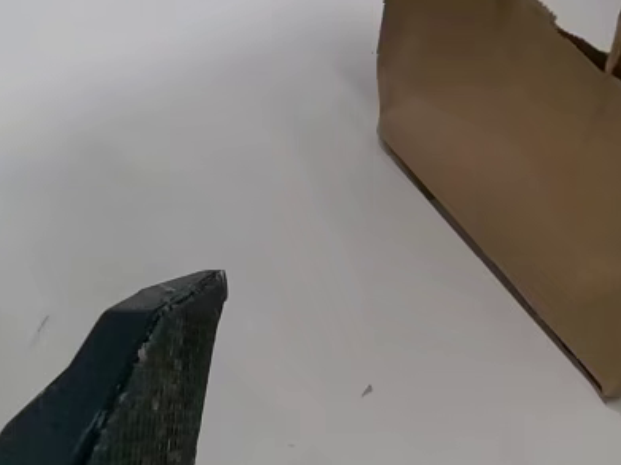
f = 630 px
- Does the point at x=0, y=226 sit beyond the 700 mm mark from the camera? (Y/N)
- N
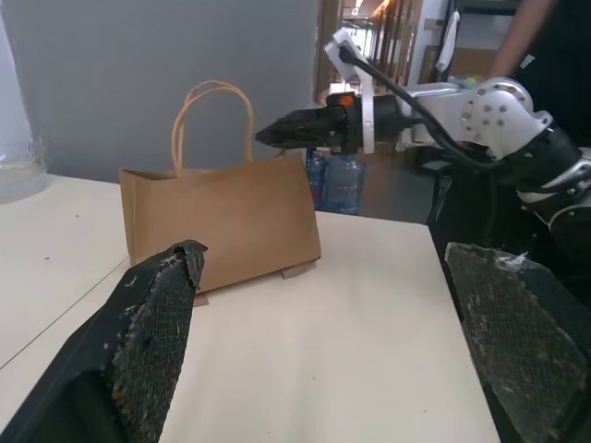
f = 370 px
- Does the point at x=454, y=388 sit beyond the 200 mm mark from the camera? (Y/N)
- Y
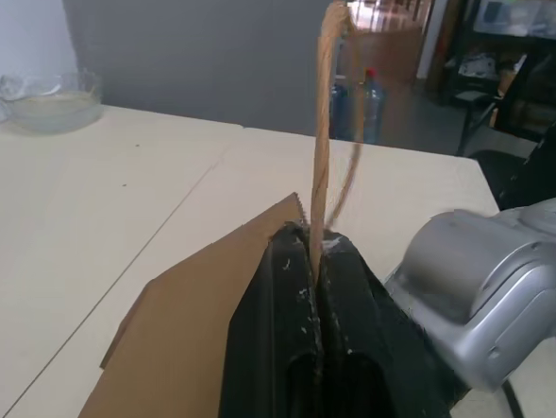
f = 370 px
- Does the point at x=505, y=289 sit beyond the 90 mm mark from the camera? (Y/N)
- Y
